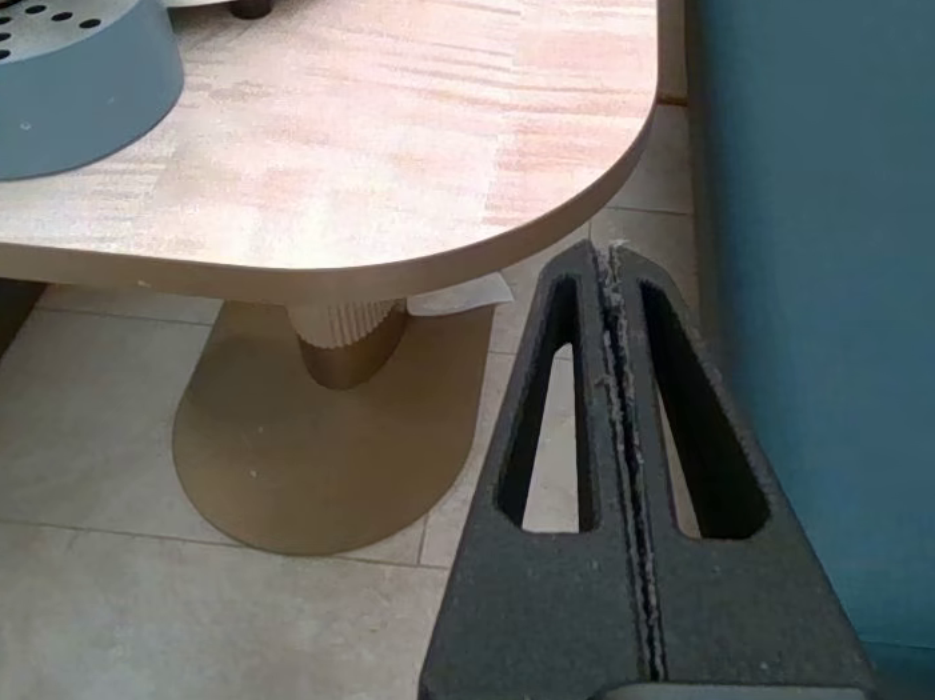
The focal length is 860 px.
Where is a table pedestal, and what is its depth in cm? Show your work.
Position in the image: (326, 418)
Endpoints: (175, 428), (474, 428)
Apparent size = 474 - 175 = 299 px
Real size ≈ 38.2 cm
Depth = focal length * real size / apparent size = 860 * 38.2 / 299 = 109.9 cm
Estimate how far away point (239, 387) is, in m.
1.134
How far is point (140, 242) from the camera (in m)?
0.315
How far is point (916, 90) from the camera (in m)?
0.881
